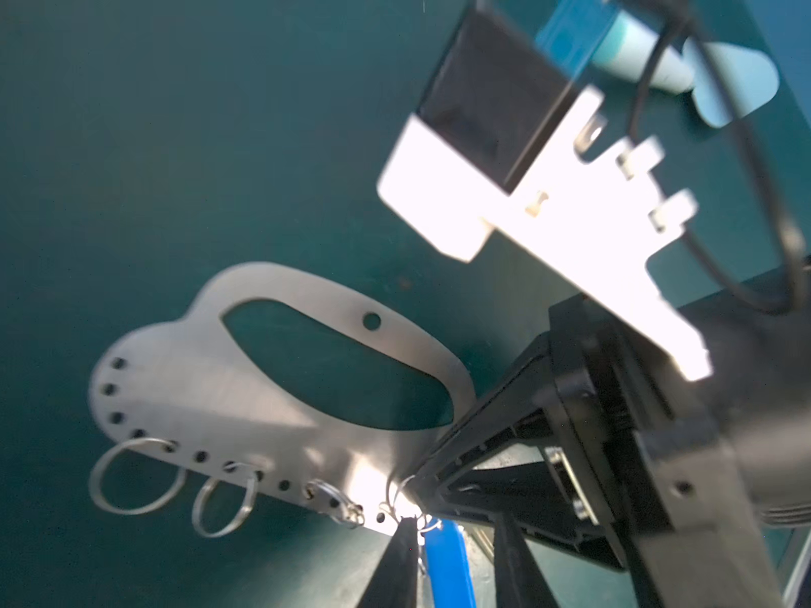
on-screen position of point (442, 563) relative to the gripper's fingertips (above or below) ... below
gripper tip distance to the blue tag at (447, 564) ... 5.1 cm
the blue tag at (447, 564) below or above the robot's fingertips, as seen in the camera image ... below
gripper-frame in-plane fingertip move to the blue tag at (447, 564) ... 0.1 cm left and 4.6 cm down
